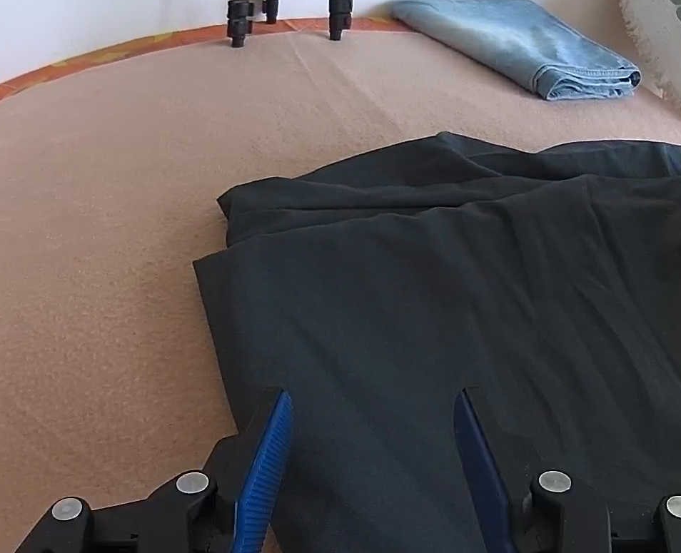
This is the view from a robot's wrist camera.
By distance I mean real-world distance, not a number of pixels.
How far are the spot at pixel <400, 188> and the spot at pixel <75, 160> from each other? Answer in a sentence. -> The spot at pixel <400, 188> and the spot at pixel <75, 160> sit about 0.21 meters from each other.
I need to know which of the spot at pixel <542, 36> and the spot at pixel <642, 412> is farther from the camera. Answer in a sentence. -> Between the spot at pixel <542, 36> and the spot at pixel <642, 412>, the greater distance from the camera belongs to the spot at pixel <542, 36>.
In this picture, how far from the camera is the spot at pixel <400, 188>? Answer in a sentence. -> In this image, the depth of the spot at pixel <400, 188> is roughly 0.22 meters.
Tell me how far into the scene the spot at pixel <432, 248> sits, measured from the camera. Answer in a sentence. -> The estimated depth of the spot at pixel <432, 248> from the camera is 0.20 meters.
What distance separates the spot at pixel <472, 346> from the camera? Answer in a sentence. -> The picture puts the spot at pixel <472, 346> at a depth of 0.17 meters.
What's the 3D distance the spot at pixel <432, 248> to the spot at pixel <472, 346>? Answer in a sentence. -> Taking depth into account, the spot at pixel <432, 248> and the spot at pixel <472, 346> are 0.05 meters apart.
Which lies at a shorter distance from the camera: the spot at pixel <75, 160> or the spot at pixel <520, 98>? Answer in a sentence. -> The nearer to the camera, of the spot at pixel <75, 160> and the spot at pixel <520, 98>, is the spot at pixel <75, 160>.
